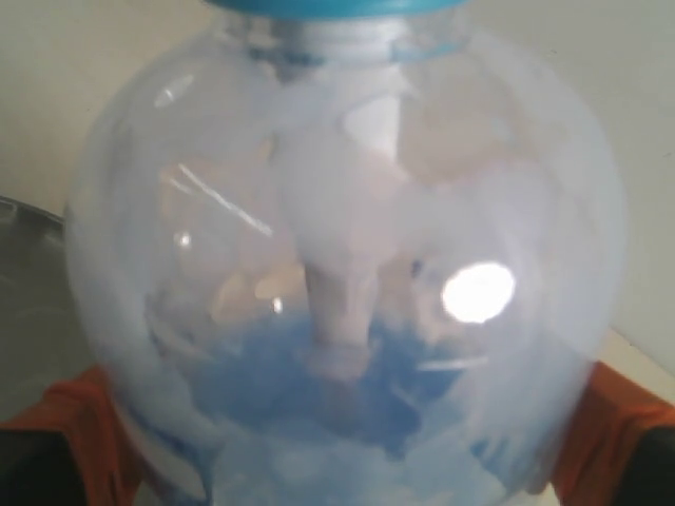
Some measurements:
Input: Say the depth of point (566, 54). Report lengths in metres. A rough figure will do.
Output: 0.38 metres
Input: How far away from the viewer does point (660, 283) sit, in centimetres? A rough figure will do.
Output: 38 centimetres
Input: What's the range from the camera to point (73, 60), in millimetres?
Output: 410 millimetres
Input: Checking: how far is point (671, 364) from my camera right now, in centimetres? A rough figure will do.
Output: 39 centimetres
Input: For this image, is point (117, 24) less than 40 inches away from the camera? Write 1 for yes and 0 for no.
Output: 1
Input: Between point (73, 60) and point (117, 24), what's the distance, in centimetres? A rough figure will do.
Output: 8 centimetres
